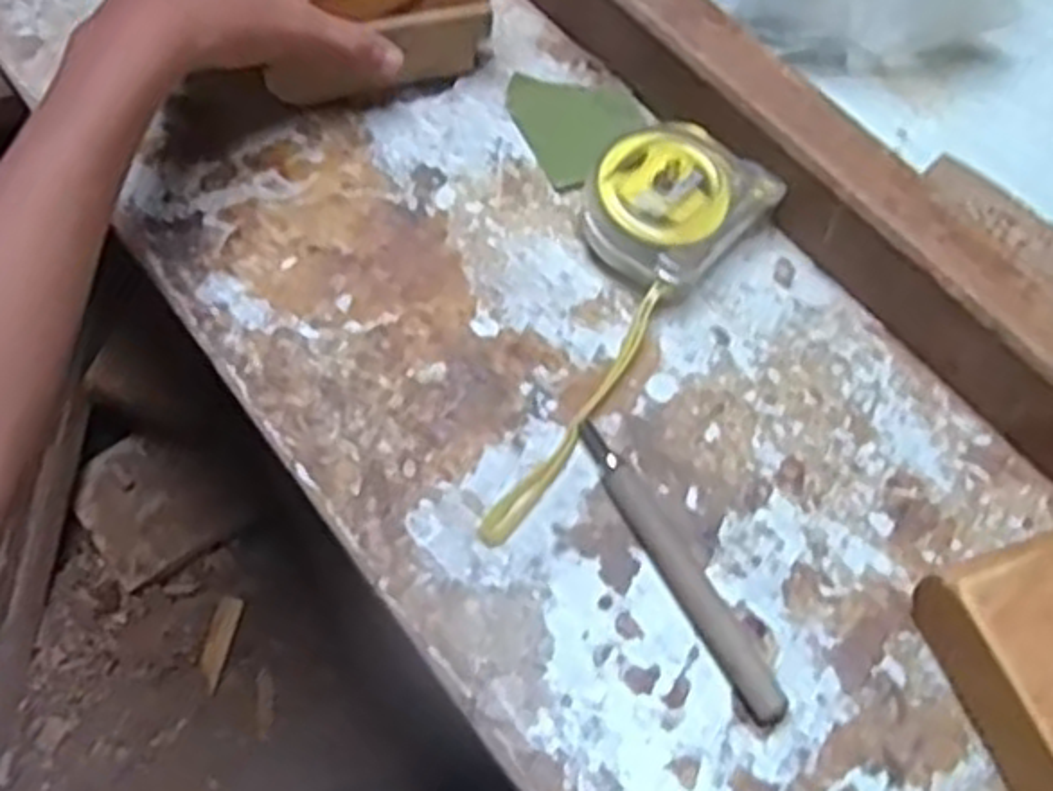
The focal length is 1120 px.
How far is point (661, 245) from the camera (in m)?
0.431
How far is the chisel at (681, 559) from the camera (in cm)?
40.8
